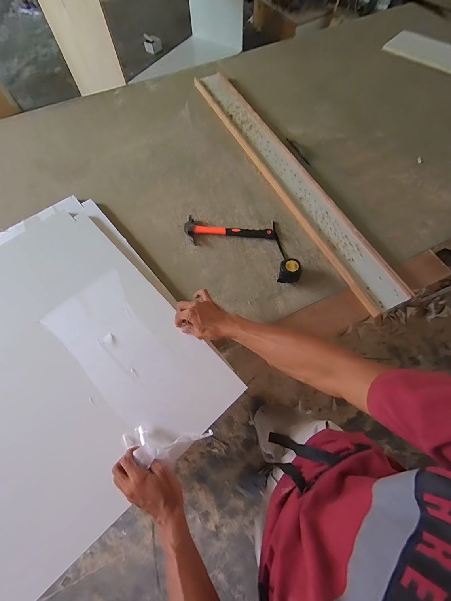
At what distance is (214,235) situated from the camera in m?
0.810

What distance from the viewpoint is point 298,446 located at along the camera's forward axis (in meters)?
0.550

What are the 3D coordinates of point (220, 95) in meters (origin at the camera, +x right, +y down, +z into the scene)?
(-0.019, -0.791, 1.050)

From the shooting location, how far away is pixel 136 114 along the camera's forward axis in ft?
3.439

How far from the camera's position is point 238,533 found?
1.117 meters

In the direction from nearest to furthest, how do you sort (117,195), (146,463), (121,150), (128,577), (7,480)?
(146,463) < (7,480) < (117,195) < (121,150) < (128,577)

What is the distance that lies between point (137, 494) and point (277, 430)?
0.359 m

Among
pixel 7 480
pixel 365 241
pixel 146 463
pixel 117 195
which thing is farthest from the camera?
pixel 117 195

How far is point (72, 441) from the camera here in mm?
715

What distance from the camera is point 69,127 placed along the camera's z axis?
1.029 metres

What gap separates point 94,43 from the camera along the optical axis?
157.9 cm

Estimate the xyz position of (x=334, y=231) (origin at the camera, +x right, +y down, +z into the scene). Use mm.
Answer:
(317, -201, 789)

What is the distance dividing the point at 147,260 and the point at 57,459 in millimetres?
553

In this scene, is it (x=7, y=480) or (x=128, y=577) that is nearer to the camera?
(x=7, y=480)

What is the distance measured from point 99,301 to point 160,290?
0.503 ft

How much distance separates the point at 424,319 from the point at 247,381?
0.982 m

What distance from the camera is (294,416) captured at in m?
0.682

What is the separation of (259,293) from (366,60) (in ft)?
4.079

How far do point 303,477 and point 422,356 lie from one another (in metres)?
1.230

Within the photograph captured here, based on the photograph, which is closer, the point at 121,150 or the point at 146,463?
the point at 146,463

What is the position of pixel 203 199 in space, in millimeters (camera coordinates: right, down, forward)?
(-72, -323, 874)

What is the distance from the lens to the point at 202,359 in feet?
2.043

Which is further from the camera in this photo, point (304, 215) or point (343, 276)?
point (304, 215)
